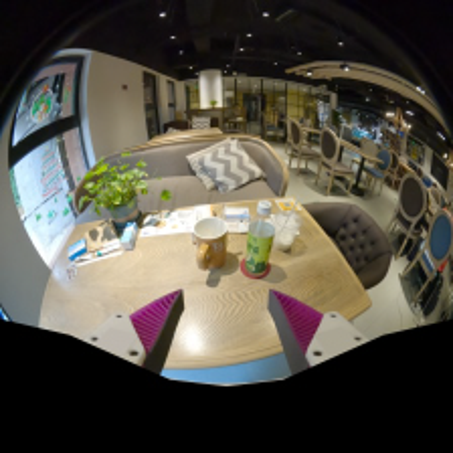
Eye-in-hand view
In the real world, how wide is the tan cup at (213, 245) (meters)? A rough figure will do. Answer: 0.08 m.
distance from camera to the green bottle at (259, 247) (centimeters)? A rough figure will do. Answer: 42 cm.
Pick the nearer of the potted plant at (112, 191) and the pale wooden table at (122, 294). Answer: The pale wooden table.
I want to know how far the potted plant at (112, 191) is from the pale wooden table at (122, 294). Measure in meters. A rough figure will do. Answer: 0.37 m.
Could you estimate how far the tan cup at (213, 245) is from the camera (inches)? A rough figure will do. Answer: 17 in.
